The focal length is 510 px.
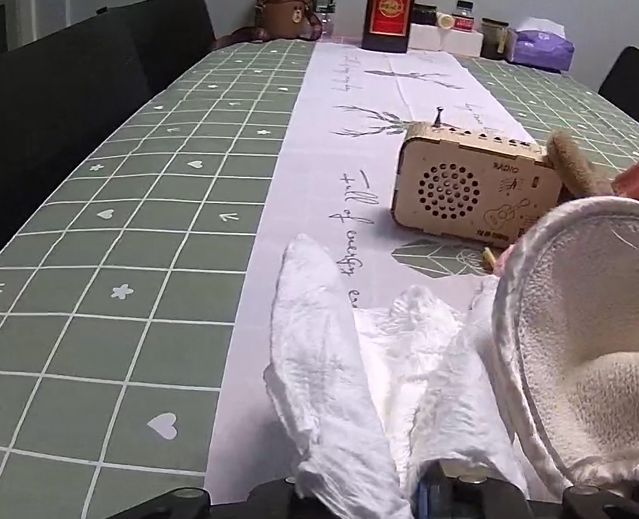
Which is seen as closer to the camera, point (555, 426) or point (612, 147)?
point (555, 426)

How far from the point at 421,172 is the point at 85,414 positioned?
0.256 metres

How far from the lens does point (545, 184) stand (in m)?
0.322

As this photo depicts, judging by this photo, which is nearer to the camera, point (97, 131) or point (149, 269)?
point (149, 269)

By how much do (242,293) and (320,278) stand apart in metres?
0.155

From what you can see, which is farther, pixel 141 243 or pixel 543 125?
pixel 543 125

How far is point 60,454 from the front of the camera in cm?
19.9

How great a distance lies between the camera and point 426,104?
674 mm

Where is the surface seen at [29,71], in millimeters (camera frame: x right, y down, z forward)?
(-293, -196, 430)

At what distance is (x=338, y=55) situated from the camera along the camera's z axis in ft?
3.033

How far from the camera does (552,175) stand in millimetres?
317

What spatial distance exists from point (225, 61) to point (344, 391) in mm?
857

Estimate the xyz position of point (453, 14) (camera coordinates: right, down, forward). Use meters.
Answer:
(0.289, -0.585, 1.076)

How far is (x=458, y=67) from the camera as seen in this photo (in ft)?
3.071

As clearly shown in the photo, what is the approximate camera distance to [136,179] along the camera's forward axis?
1.417 ft

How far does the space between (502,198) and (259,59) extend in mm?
660

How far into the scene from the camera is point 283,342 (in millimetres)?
132

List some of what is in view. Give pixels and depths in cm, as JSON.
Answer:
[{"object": "round cream fleece mitt", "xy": [615, 304], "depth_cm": 16.6}, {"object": "crumpled white cloth", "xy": [334, 373], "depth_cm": 12.4}, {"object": "wooden radio", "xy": [471, 187], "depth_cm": 33.9}]
